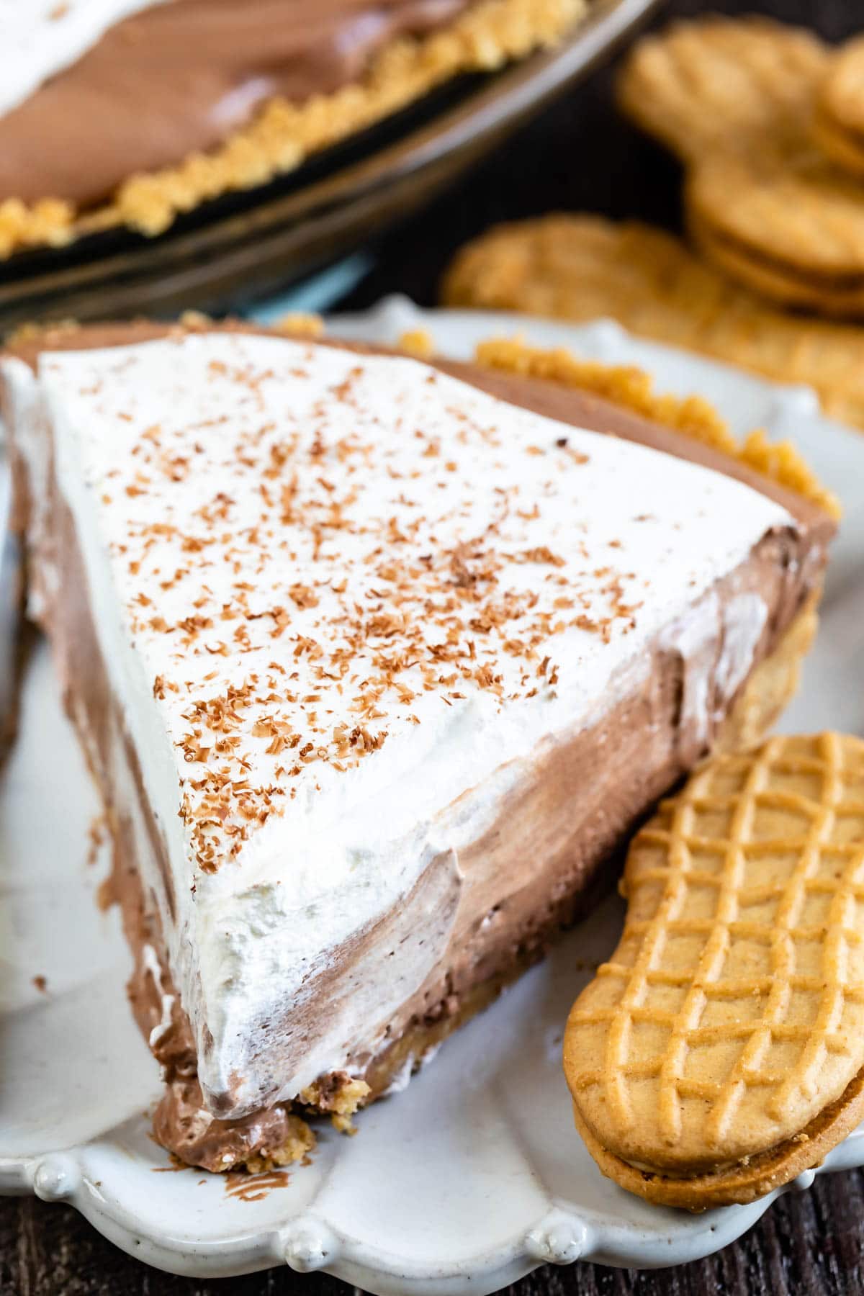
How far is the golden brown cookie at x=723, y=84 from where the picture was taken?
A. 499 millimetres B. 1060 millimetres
A
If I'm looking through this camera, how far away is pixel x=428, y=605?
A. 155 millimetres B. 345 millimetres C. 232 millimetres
B
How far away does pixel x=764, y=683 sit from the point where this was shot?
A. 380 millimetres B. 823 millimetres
A
